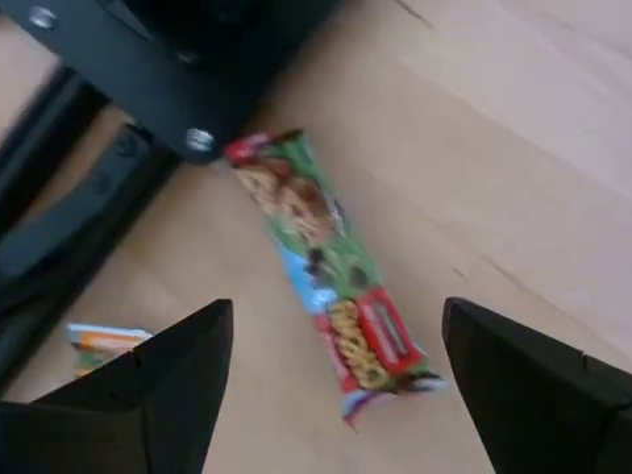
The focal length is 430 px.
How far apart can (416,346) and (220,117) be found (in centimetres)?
12.3

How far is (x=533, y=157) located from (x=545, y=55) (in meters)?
0.042

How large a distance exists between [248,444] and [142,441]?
13.4cm

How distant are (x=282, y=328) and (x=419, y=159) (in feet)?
0.300

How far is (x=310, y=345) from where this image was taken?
0.588 ft

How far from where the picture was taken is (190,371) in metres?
0.075

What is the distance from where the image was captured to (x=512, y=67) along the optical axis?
0.585ft

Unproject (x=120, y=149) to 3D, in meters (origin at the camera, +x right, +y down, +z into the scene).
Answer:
(-0.086, -0.038, 0.180)

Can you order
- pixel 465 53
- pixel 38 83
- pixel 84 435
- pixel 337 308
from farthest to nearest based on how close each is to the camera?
pixel 38 83 → pixel 465 53 → pixel 337 308 → pixel 84 435

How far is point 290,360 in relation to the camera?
0.180 metres

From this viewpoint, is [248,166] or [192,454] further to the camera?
[248,166]

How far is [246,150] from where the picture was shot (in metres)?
0.175

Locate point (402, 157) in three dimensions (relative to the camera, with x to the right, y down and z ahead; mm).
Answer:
(36, -33, 182)

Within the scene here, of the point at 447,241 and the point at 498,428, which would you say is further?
the point at 447,241

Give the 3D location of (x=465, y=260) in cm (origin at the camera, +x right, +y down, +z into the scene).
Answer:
(5.9, 0.9, 17.3)

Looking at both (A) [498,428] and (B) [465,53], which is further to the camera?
(B) [465,53]

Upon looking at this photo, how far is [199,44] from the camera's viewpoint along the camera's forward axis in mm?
167

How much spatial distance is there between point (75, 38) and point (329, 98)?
12.2 cm

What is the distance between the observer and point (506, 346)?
0.078 m

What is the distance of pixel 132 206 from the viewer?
0.188m

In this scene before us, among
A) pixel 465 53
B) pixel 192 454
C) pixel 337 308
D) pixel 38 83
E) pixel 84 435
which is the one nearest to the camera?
pixel 84 435

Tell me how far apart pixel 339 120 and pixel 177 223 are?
88 millimetres

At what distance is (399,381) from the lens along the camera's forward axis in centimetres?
15.7
